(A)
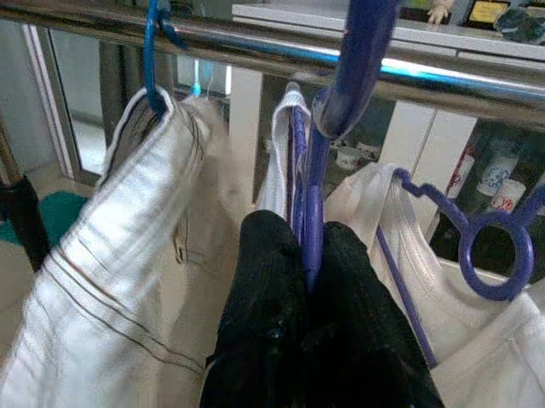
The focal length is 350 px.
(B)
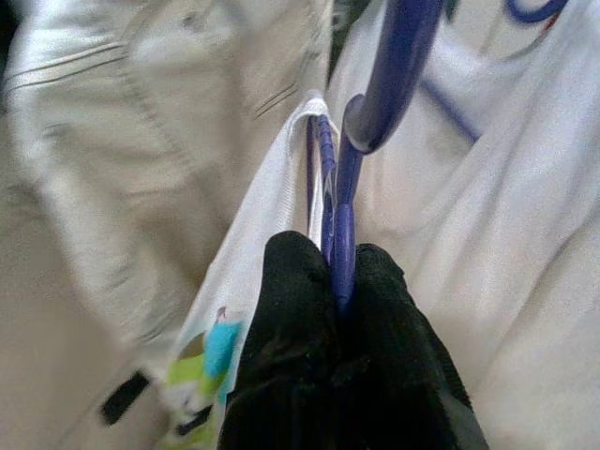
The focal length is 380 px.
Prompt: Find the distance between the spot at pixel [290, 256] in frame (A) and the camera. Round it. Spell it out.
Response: Seven centimetres

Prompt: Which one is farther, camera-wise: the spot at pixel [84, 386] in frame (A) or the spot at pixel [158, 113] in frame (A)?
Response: The spot at pixel [158, 113] in frame (A)

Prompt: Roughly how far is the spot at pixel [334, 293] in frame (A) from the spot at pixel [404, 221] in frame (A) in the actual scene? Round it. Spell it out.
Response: Twenty-one centimetres

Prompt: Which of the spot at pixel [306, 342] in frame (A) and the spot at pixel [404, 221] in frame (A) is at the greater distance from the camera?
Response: The spot at pixel [404, 221] in frame (A)

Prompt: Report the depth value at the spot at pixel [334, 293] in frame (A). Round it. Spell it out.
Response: Seven centimetres

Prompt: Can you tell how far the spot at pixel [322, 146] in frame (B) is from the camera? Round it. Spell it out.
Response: Fourteen centimetres

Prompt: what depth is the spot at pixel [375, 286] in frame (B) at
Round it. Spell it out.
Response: Seven centimetres

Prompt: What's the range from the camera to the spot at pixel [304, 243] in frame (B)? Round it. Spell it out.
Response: Nine centimetres

